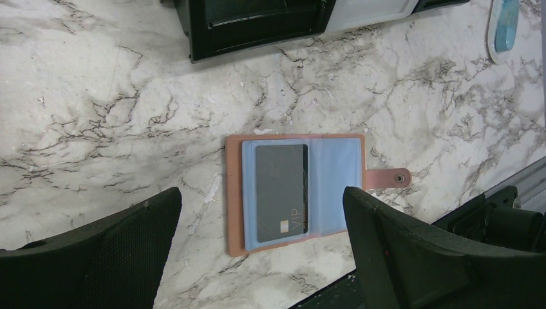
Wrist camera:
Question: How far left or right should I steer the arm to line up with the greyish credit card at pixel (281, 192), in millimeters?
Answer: About 13 mm right, I think.

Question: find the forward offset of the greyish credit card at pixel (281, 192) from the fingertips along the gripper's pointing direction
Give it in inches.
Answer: The greyish credit card at pixel (281, 192) is 2.2 in ahead.

